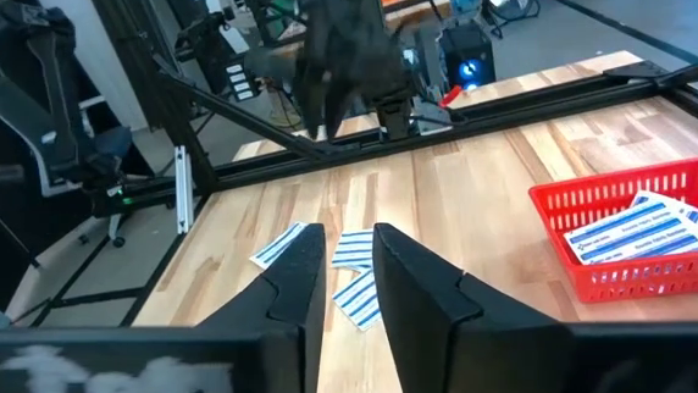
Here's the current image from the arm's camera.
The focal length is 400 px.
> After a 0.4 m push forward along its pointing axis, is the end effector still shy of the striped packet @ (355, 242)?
no
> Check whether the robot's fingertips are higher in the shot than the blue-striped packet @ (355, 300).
yes
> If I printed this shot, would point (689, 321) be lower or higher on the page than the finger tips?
lower
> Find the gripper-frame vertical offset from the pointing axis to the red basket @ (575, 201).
down 0.106 m
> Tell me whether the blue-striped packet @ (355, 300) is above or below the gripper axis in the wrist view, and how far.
down 0.218 m
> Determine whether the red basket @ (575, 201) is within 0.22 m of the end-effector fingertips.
no
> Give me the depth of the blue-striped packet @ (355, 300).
0.424 m
